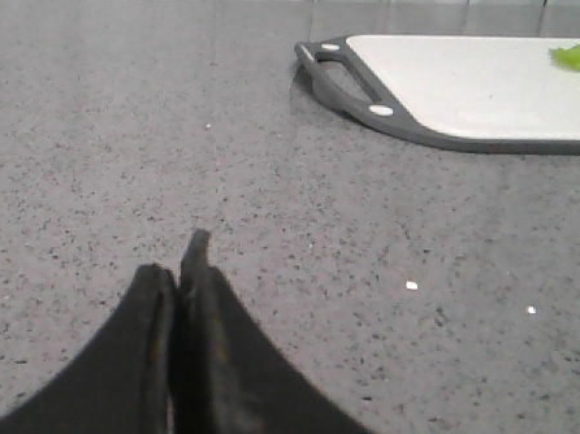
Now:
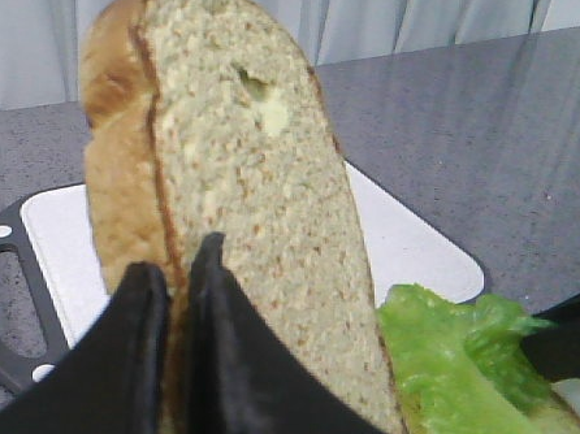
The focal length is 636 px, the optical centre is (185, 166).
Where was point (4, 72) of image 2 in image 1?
out of view
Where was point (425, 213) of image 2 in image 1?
out of view
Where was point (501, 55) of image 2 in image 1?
out of view
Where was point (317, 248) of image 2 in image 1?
out of view
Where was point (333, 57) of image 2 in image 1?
out of view
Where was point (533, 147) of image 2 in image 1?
out of view
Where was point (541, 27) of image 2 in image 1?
out of view
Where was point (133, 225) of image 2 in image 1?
out of view
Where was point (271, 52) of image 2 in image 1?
out of view
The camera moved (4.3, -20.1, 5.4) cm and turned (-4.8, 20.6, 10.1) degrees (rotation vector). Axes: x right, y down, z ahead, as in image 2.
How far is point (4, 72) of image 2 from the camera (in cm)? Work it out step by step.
In image 1: out of view, so can't triangulate
Estimated depth ≈ 66.5 cm
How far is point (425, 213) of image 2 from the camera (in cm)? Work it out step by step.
In image 1: out of view, so can't triangulate
Estimated depth ≈ 54.5 cm
